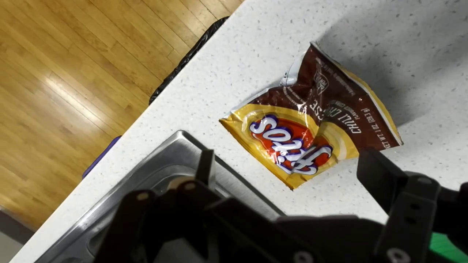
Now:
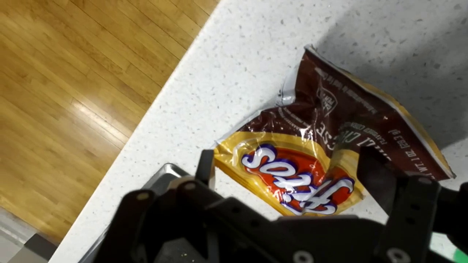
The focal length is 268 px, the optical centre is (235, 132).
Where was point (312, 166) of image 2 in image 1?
[303, 134]
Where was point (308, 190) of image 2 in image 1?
[299, 152]
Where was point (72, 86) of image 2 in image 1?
[52, 59]
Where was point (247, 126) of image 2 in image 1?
[256, 100]
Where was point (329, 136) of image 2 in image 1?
[320, 109]
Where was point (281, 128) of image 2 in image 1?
[283, 102]
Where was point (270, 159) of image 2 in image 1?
[272, 126]
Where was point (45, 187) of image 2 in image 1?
[13, 162]
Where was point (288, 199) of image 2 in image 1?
[282, 160]
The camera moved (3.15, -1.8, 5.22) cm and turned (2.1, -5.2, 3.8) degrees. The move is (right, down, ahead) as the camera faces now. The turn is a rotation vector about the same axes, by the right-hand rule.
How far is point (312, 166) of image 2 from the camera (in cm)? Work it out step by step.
Match in image 1: (303, 134)
Lens distortion: small
With the camera's turn undone = (303, 134) rotated by (-2.1, 5.2, -3.8) degrees = (330, 139)
Disparity in y = 139 - 166 = -27 px
Pixels from centre = 139 - 132 = 7 px
Depth = (focal length × move down - pixels from centre × move ahead) / disparity = (268 × (-1.8) - 7 × 5.22) / (-27) = (-482.4 - 36.54) / (-27) = -518.94 / (-27) = 19.2 cm
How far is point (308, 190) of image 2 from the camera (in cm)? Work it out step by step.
Match in image 1: (299, 152)
Lens distortion: small
With the camera's turn undone = (299, 152) rotated by (-2.1, 5.2, -3.8) degrees = (327, 157)
Disparity in y = 157 - 190 = -33 px
Pixels from centre = 157 - 132 = 25 px
Depth = (focal length × move down - pixels from centre × move ahead) / disparity = (268 × (-1.8) - 25 × 5.22) / (-33) = (-482.4 - 130.5) / (-33) = -612.9 / (-33) = 18.6 cm
